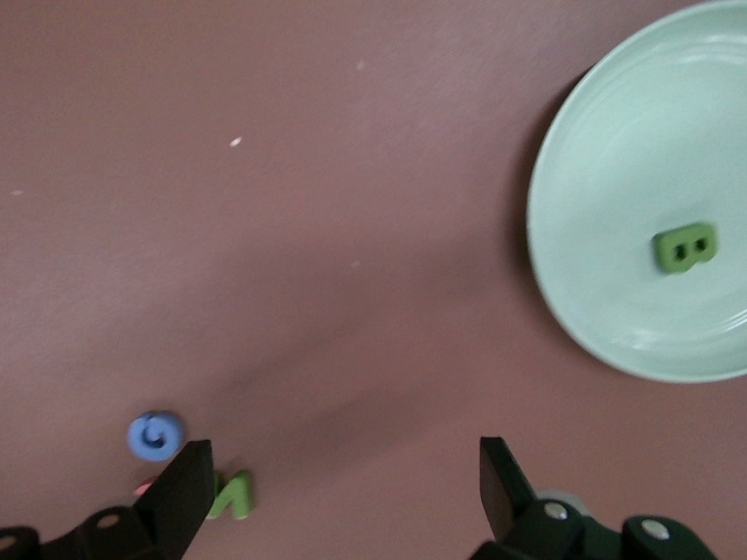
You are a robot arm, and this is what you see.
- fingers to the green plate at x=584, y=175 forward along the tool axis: 0.102 m
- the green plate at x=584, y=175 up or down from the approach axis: up
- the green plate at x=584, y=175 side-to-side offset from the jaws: 0.129 m right
